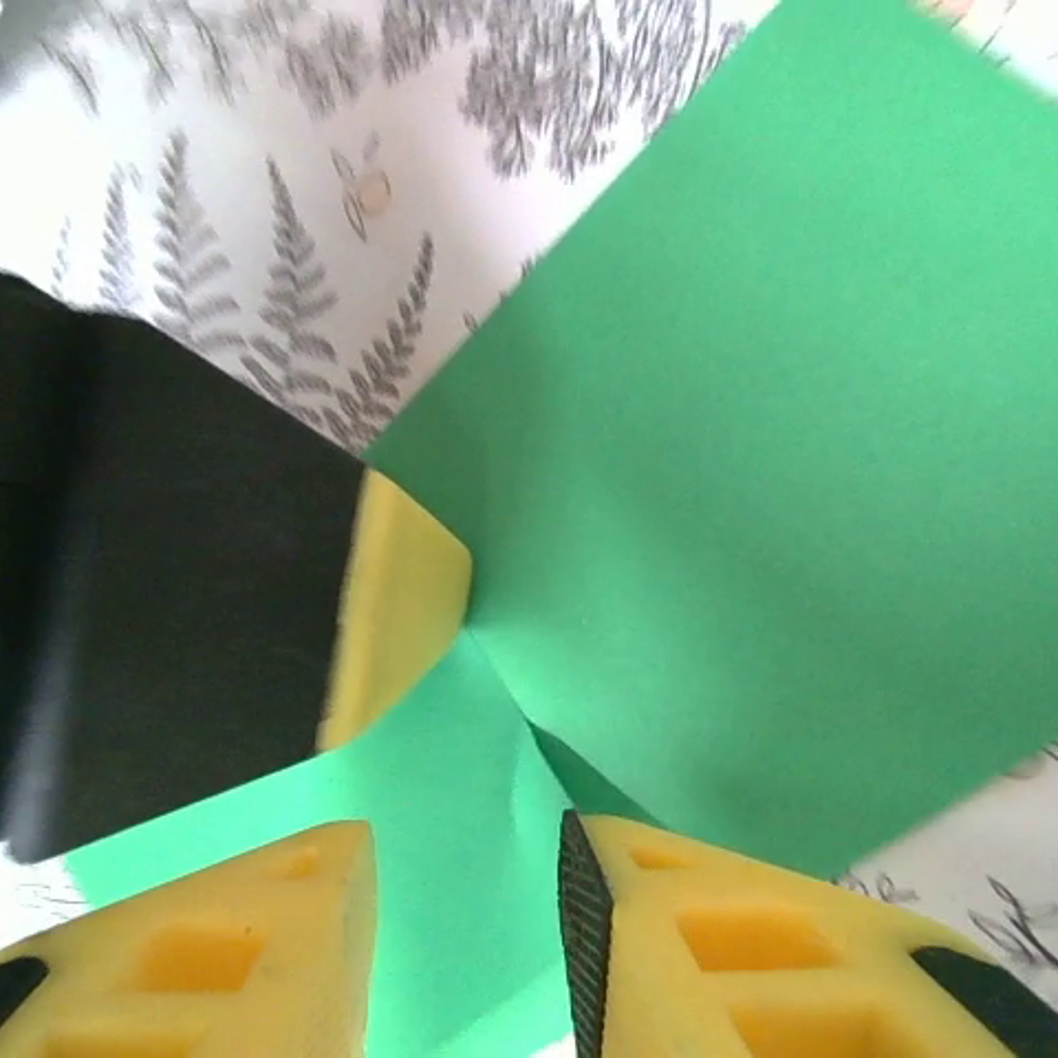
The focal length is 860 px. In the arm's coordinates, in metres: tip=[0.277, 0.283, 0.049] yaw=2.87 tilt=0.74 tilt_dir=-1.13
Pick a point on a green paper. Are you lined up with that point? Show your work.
Green paper: pixel (792, 463)
Where the gripper would land if lowered straight down: (606, 789)
Gap right in the picture ≈ 0.029 m
Gap up in the picture ≈ 0.046 m
Picture right, in the arm's axes = (cos(yaw), sin(yaw)) = (cos(2.87), sin(2.87)) = (-0.963, 0.268)
Picture up, in the arm's axes = (-sin(yaw), cos(yaw)) = (-0.268, -0.963)
Move = gap right · picture right + gap up · picture up = 0.029 · (-0.963, 0.268) + 0.046 · (-0.268, -0.963) = (-0.040, -0.037) m
Goal = tip + move = (0.277, 0.283) + (-0.040, -0.037) = (0.237, 0.246) m
Length of the move = √((-0.040)² + (-0.037)²) = 0.054 m
Lined up (within 0.02 m)? 0.054 ≥ 0.02, so no
